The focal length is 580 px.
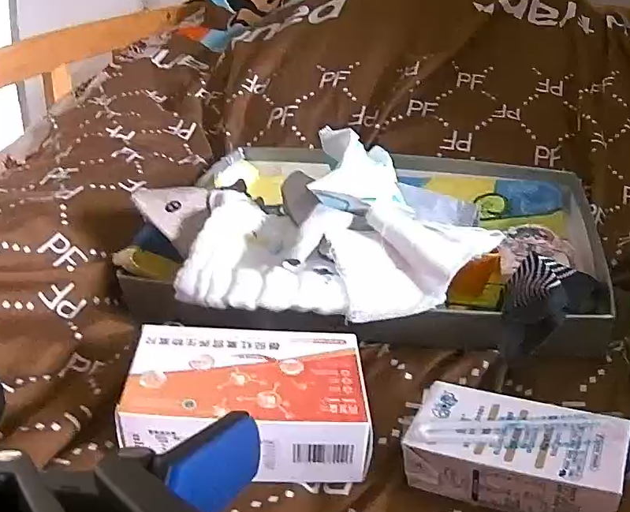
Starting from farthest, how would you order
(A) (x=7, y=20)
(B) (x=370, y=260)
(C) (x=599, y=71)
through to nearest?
1. (A) (x=7, y=20)
2. (C) (x=599, y=71)
3. (B) (x=370, y=260)

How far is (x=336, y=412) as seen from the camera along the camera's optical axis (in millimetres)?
288

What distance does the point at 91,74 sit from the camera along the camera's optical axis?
922 millimetres

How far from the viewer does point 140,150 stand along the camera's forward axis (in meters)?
0.593

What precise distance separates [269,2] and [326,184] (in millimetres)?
822

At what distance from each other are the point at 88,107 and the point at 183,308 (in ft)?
1.444

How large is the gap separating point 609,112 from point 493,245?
306mm

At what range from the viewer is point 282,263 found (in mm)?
382

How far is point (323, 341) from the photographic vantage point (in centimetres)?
34.1

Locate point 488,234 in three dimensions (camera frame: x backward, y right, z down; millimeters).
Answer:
(-416, 126, -16)

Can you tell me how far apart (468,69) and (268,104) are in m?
0.250

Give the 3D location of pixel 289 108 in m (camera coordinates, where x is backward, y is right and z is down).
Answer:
(-0.685, -0.034, -0.174)

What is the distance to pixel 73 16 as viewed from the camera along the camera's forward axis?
1403mm

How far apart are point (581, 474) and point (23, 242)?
417 mm

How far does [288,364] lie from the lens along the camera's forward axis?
32.0 cm

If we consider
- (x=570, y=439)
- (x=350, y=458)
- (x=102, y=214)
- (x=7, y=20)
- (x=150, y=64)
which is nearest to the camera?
(x=570, y=439)

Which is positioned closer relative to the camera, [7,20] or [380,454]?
[380,454]

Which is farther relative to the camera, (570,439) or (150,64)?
(150,64)

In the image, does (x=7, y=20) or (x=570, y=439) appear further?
(x=7, y=20)

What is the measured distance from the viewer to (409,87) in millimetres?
653

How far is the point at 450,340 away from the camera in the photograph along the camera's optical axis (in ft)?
1.215

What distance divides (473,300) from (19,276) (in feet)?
1.101

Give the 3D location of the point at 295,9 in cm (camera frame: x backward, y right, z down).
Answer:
(-85.4, -4.4, -37.9)
